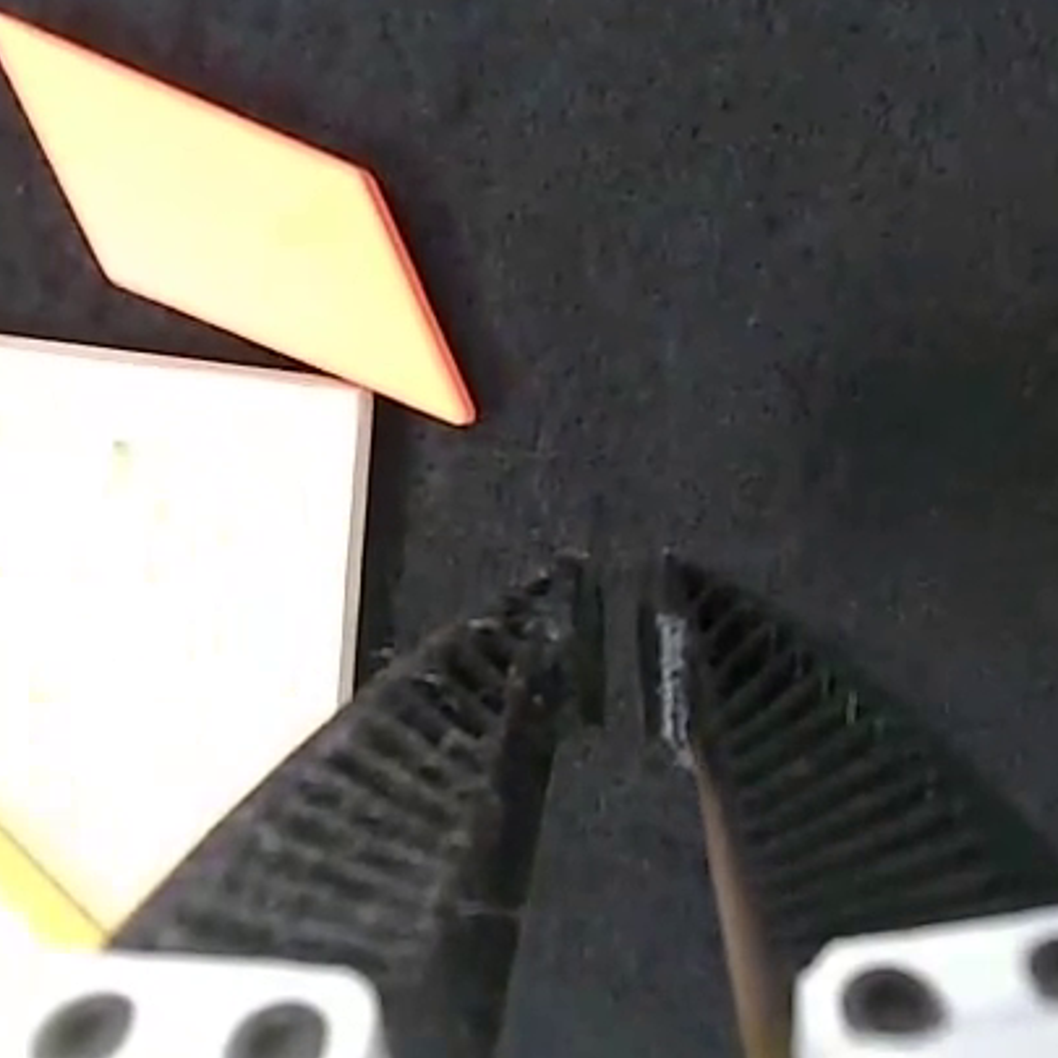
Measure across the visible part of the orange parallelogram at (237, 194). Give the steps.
Physical span ~ 2.8 cm
Edge pixels: (186, 313), (267, 126)
Apparent span = sqrt((267 - 186)**2 + (313 - 126)**2) = 204 px
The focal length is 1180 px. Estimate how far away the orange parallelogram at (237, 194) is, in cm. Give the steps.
Depth = focal length * physical span / apparent span = 1180 * 2.8 / 204 = 16.2 cm
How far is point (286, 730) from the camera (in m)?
0.170
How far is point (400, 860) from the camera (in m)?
0.089
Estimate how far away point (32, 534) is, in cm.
16.4
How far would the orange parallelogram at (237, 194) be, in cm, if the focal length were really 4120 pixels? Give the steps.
Depth = focal length * physical span / apparent span = 4120 * 2.8 / 204 = 56.5 cm
